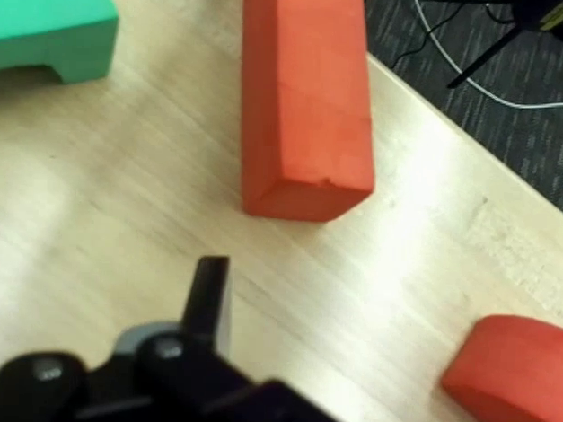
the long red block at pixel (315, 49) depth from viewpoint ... 24 centimeters.
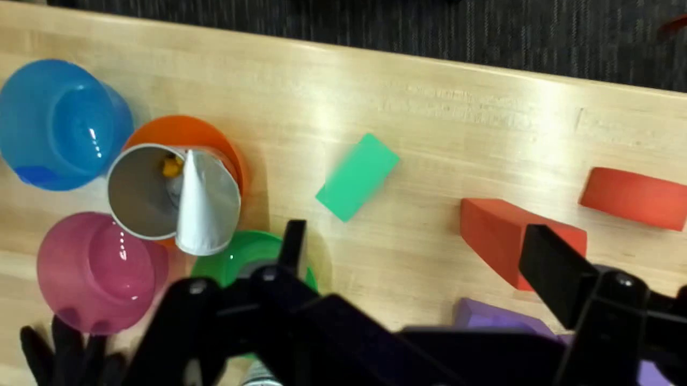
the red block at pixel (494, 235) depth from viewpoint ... 27 centimeters.
